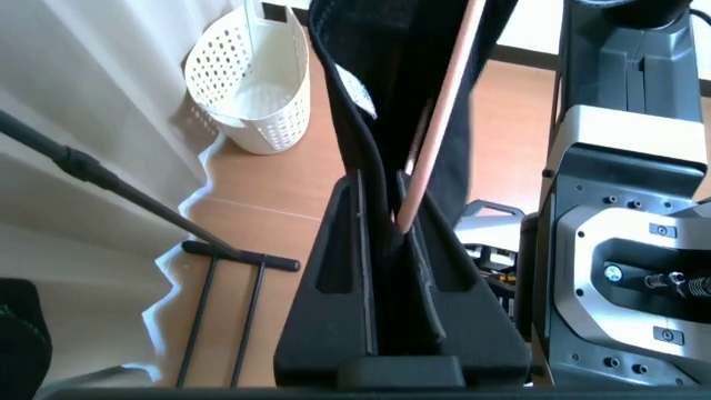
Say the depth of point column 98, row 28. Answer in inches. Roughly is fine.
That's 28 in.
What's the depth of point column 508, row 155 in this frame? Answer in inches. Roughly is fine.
Looks like 54 in.
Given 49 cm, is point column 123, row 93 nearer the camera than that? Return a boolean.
False
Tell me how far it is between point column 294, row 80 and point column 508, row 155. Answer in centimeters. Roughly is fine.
I'd say 84 cm.
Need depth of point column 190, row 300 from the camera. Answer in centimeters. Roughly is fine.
I'd estimate 119 cm.
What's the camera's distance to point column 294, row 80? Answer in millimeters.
It's about 1351 mm away.
